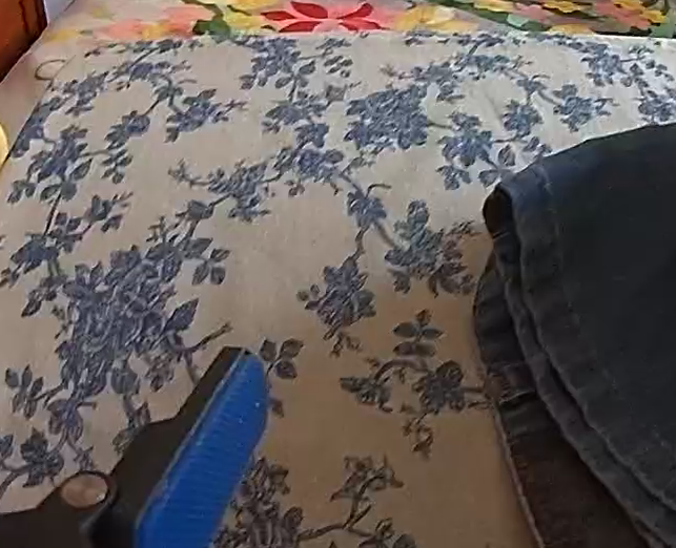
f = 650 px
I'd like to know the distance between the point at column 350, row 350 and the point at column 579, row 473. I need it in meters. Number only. 0.10
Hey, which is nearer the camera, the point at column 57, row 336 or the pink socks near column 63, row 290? Not in this picture
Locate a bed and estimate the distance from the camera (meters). column 231, row 224, 0.30m
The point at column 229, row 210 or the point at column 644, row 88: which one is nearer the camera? point at column 229, row 210
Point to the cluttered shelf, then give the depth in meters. Cluttered shelf not visible
